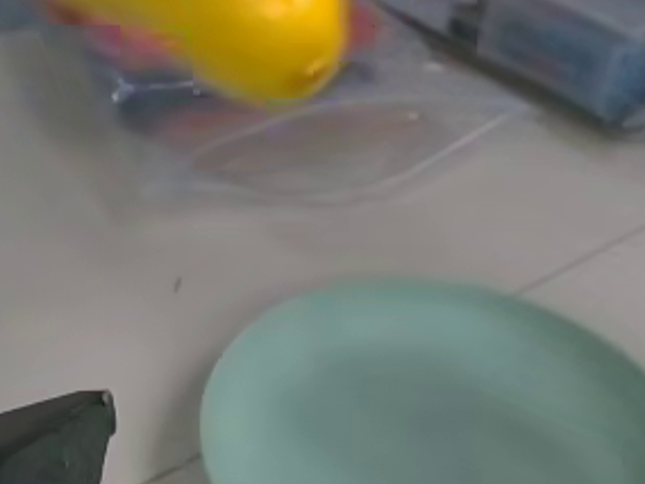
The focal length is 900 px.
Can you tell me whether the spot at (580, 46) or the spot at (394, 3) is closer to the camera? spot at (580, 46)
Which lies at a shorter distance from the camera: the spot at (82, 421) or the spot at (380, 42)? spot at (82, 421)
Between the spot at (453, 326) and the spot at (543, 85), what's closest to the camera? spot at (453, 326)
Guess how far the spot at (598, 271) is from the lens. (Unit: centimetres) 47.7
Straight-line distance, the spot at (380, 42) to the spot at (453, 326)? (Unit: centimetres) 24.9
